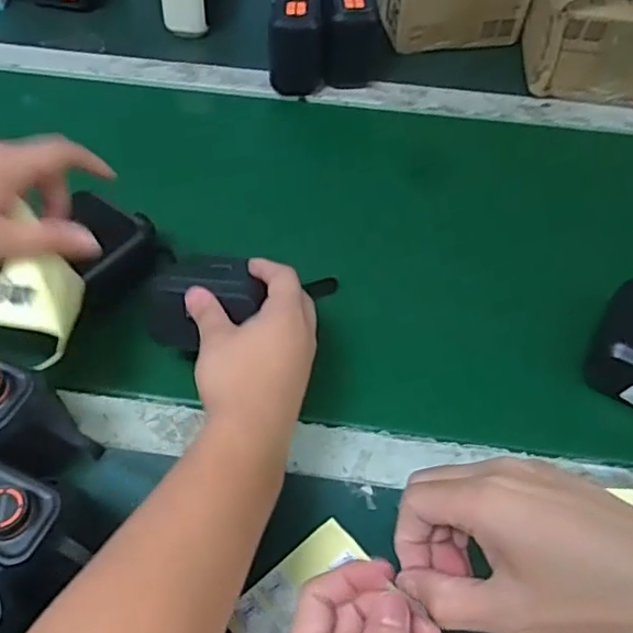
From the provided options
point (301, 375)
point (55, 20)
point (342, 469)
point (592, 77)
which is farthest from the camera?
point (55, 20)

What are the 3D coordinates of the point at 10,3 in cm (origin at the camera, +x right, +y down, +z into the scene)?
(-38.9, -39.7, 78.5)

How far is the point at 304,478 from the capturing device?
1.472ft

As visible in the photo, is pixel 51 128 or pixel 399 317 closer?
pixel 399 317

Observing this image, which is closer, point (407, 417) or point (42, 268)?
point (42, 268)

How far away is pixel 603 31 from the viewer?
2.130 ft

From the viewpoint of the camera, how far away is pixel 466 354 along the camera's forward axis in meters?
0.72

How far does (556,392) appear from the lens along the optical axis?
2.288ft

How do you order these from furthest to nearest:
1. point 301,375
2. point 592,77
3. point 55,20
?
point 55,20
point 592,77
point 301,375

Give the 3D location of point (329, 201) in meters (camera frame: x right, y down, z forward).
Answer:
(0.014, -0.141, 0.776)

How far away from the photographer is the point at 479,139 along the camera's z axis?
0.67 m

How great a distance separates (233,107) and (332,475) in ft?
1.66

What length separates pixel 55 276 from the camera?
40.9 centimetres

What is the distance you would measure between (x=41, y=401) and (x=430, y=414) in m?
0.48

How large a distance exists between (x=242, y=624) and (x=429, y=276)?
0.45 m

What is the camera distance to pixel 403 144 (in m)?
0.71

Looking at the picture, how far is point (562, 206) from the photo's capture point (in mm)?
706

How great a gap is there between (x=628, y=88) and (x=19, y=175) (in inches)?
25.16

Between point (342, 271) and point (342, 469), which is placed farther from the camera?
point (342, 271)

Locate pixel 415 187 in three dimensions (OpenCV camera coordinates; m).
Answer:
(0.111, -0.146, 0.718)

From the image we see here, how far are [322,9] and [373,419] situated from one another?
46.9 centimetres

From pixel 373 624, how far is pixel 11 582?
181 millimetres

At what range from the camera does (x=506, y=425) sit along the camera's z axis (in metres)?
0.70
